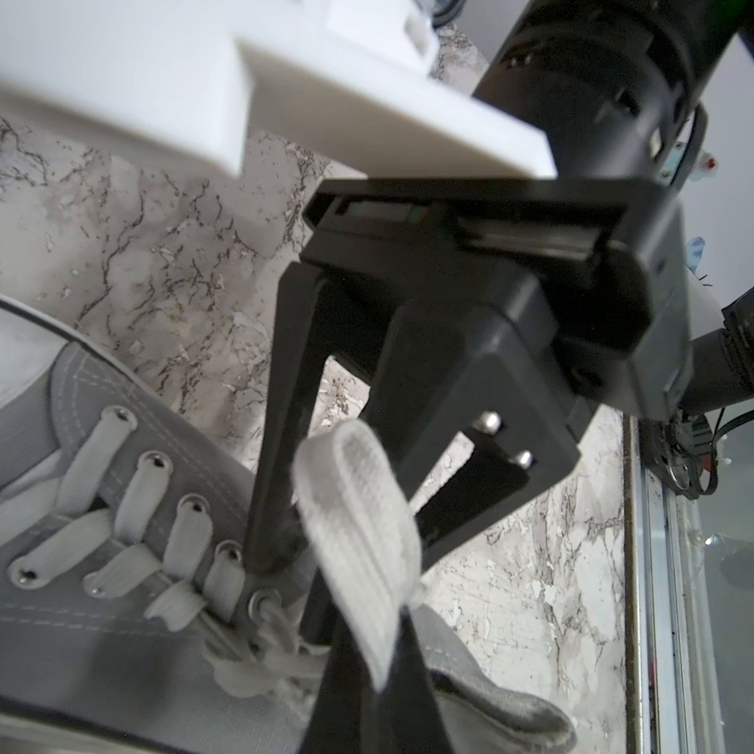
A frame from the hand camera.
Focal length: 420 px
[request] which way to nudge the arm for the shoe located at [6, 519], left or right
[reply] left
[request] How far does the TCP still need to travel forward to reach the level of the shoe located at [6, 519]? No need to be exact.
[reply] 14 mm
